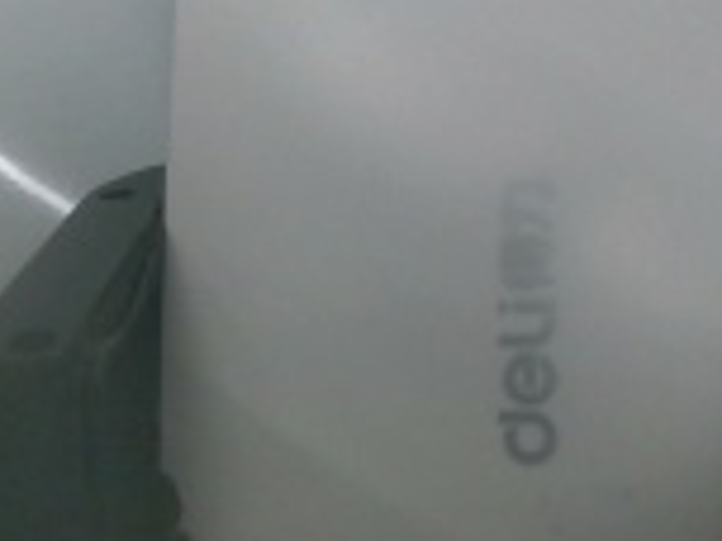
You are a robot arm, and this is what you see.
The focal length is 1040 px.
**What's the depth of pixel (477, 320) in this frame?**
Roughly 8.1 cm.

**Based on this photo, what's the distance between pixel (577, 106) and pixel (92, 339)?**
Looks like 4.0 cm.

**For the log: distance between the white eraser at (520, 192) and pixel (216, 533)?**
~3.7 cm

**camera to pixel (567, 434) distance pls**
Roughly 8.1 cm from the viewpoint.

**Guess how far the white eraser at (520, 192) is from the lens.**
Depth: 8.1 cm.

